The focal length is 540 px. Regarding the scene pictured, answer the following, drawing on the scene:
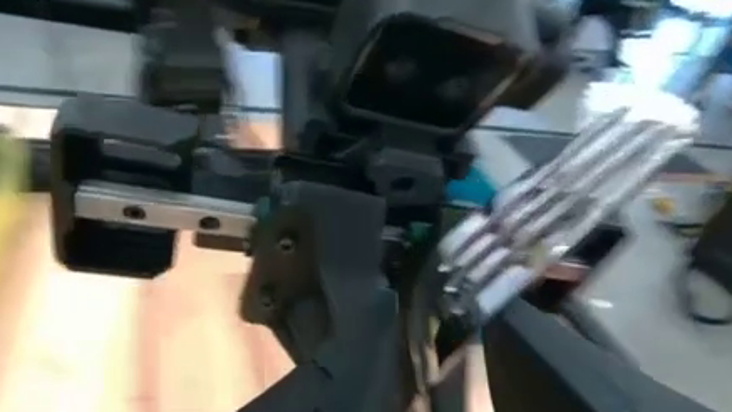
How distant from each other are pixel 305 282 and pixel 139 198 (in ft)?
0.167

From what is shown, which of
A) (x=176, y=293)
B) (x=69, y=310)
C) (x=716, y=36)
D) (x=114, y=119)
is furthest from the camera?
(x=716, y=36)

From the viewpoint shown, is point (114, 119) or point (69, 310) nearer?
point (114, 119)

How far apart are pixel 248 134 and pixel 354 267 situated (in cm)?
58.9

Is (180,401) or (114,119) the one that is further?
(180,401)

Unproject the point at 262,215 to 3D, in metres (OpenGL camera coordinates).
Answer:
(-0.030, -0.003, -0.160)

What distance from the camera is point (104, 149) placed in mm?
145

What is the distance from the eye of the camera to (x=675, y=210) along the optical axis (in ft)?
9.429

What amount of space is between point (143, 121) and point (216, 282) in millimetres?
370

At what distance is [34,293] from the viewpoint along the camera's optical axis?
444 mm

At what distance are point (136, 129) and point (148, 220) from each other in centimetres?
2.6

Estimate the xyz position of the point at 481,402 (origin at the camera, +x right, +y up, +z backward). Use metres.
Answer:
(0.097, -0.164, -0.443)

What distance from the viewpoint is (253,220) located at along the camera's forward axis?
16.3 centimetres

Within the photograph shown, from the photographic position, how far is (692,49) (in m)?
3.925

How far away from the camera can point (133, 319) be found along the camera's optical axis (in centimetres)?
44.3

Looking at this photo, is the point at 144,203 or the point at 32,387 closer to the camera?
the point at 144,203

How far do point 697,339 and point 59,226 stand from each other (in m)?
2.274

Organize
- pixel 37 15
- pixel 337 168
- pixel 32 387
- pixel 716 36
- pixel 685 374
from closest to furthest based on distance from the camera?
pixel 337 168, pixel 32 387, pixel 37 15, pixel 685 374, pixel 716 36

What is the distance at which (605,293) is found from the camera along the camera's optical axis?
6.780 ft

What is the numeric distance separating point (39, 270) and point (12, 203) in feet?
0.247

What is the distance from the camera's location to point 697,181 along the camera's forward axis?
3295 millimetres

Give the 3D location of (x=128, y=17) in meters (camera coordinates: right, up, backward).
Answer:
(-0.384, 0.306, -0.905)

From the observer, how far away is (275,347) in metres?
0.448
